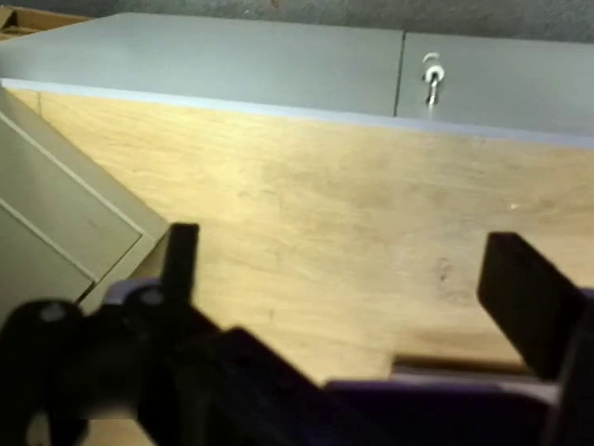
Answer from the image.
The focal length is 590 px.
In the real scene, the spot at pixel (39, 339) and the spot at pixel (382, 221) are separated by 56.2 centimetres, point to point.
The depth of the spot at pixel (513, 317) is 15.4 centimetres.
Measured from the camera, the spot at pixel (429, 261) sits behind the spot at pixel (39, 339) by 55.7 centimetres.
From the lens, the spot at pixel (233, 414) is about 8.7 centimetres away.
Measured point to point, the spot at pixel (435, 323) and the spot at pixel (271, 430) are 63.0 centimetres apart.
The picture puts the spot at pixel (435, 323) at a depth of 68.5 centimetres.
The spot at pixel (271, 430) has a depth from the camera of 8.0 centimetres.
